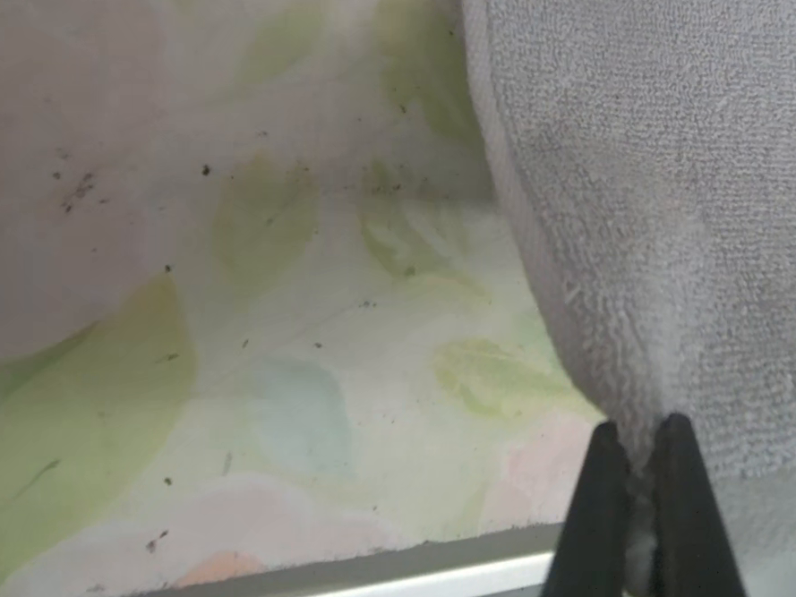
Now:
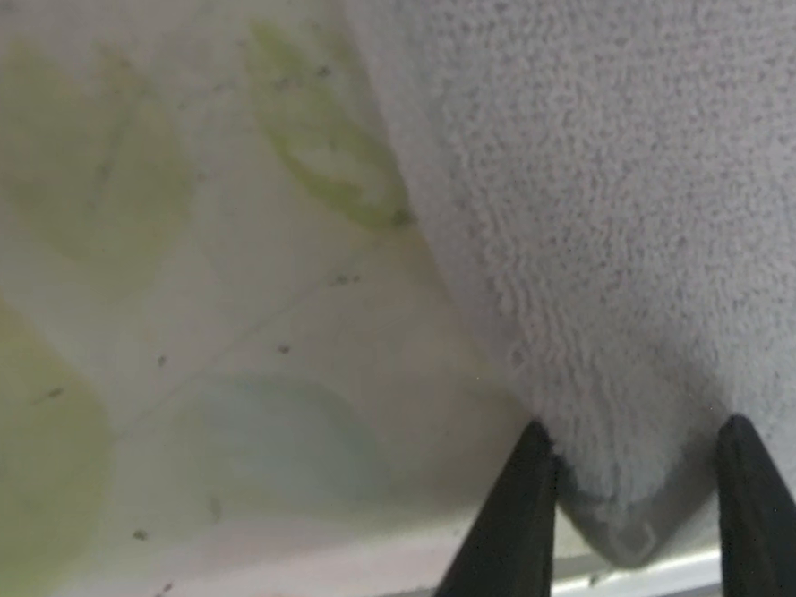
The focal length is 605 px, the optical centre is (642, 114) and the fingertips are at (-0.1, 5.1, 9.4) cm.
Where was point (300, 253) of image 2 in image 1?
[350, 284]
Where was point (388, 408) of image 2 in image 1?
[363, 397]
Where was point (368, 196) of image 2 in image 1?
[398, 255]
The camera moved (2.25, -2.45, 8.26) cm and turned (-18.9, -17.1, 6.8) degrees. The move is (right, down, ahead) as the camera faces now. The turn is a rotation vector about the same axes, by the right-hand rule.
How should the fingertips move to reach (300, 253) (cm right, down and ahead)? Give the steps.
Same point in image 1: (350, 284)
Lens distortion: small
With the camera's turn undone = (350, 284) rotated by (18.9, 17.1, -6.8) degrees = (565, 93)
Parallax in x = 565 - 300 = 265 px
Pixels from centre = 565 - 642 = -77 px
Depth = (focal length * move right - pixels from centre * move ahead) / parallax = (605 * 2.25 - (-77) * 8.26) / 265 = (1361.25 - (-636.02)) / 265 = 1997.27 / 265 = 7.5 cm
Right of the camera = (x - centre x) * depth / focal length = (300 - 642) * 7.5 / 605 = -4.2 cm
Down from the camera = (y - centre y) * depth / focal length = (253 - 114) * 7.5 / 605 = 1.7 cm
From the fingertips = (right, down, depth) - fingertips = (-4.2, 1.7, 7.5) - (-0.1, 5.1, 9.4) = (-4.1, -3.4, -1.9) cm
Between the fingers? no
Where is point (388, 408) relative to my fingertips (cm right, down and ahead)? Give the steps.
Same point in image 1: (363, 397)
Lens distortion: small
With the camera's turn undone = (363, 397) rotated by (18.9, 17.1, -6.8) degrees = (595, 183)
Parallax in y = 183 - 408 = -225 px
Pixels from centre = 183 - 114 = 69 px
Depth = (focal length * move down - pixels from centre * move ahead) / parallax = (605 * (-2.45) - 69 * 8.26) / (-225) = (-1482.25 - 569.94) / (-225) = -2052.19 / (-225) = 9.1 cm
Right of the camera ≈ -3.8 cm
Down from the camera ≈ 4.2 cm
From the fingertips = (right, down, depth) - fingertips = (-3.8, 4.2, 9.1) - (-0.1, 5.1, 9.4) = (-3.7, -0.9, -0.3) cm
Between the fingers? maybe
